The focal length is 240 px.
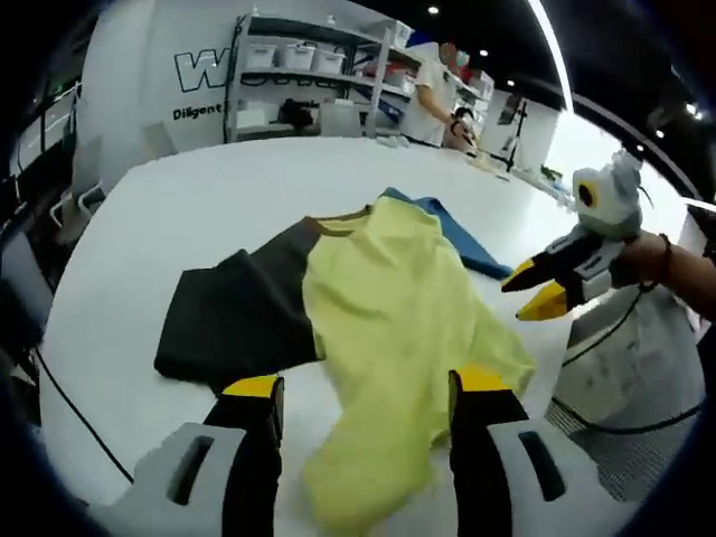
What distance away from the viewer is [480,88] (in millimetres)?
3317

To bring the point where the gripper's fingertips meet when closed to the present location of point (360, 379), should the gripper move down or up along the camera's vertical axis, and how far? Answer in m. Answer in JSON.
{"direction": "down", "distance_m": 0.033}

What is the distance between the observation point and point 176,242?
0.252 m

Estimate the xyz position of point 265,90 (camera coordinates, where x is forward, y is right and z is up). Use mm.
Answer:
(1872, -1061, 1931)

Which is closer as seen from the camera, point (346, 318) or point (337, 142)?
point (346, 318)

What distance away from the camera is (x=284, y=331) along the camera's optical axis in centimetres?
18.0

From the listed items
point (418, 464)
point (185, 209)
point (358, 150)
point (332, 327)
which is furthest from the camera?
point (358, 150)

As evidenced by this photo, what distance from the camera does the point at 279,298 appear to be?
0.657 feet

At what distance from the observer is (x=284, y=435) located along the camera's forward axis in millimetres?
122

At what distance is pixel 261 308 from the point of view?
7.54 inches

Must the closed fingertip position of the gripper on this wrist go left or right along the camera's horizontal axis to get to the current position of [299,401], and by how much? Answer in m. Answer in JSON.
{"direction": "left", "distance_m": 0.043}

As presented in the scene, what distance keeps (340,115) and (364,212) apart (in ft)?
7.045

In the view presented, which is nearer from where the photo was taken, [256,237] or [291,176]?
[256,237]

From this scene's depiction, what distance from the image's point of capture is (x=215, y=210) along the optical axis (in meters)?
0.329

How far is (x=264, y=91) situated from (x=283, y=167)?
2292 millimetres

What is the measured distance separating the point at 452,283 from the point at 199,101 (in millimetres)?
2700

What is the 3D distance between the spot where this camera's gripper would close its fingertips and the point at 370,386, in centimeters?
5.3

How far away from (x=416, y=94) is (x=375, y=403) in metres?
1.785

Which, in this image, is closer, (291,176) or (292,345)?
(292,345)

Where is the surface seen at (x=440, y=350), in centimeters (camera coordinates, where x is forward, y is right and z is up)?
(19.6, 6.9, -7.4)

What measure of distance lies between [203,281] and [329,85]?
3122 mm

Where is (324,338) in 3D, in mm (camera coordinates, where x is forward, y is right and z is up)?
(189, -32, -58)

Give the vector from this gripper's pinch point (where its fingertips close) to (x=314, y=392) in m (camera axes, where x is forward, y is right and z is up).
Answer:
(0.029, -0.033, -0.039)

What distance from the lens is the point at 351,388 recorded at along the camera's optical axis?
0.158 m

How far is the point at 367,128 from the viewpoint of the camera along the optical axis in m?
2.349

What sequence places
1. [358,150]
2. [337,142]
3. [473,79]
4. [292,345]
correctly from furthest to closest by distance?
[473,79] > [337,142] > [358,150] > [292,345]

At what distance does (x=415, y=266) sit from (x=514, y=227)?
395mm
